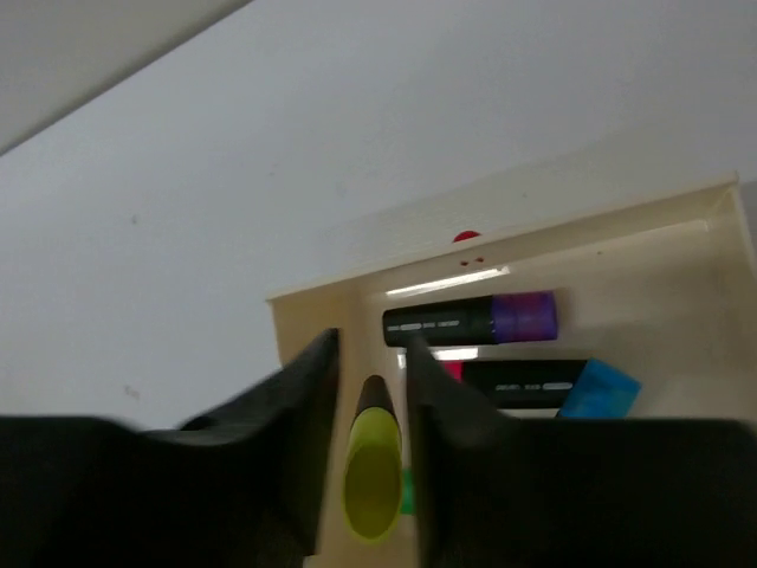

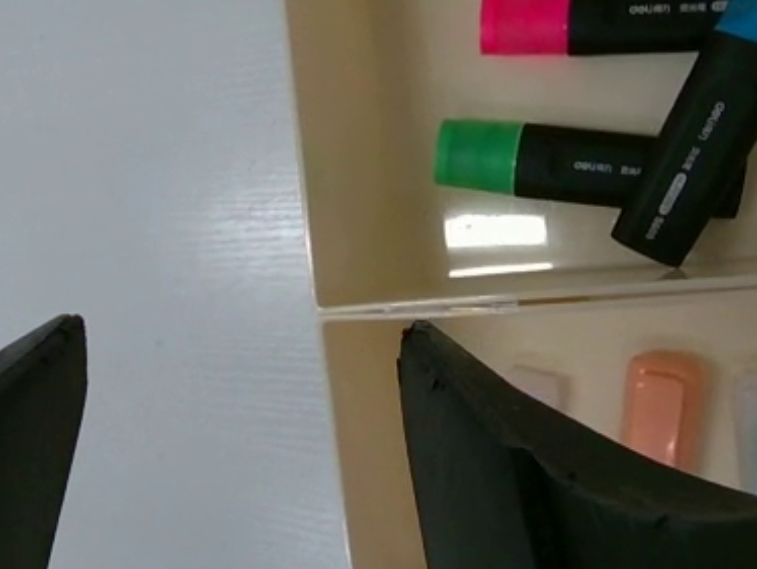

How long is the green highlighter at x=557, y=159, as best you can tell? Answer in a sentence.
It comes to about 2.8 inches.
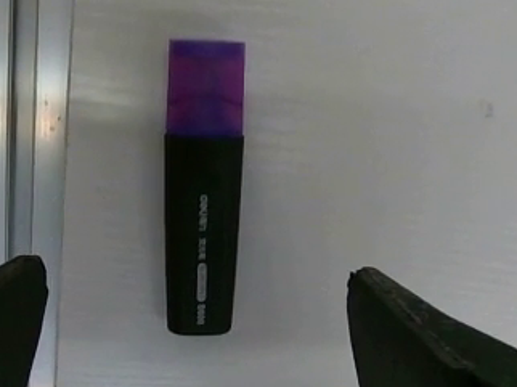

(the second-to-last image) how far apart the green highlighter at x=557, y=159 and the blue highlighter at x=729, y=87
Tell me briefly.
Just about 2.3 inches.
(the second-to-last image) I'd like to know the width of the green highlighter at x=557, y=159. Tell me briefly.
Roughly 1.1 inches.
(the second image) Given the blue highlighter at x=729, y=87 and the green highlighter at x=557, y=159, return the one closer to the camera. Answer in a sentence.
Pretty sure it's the blue highlighter.
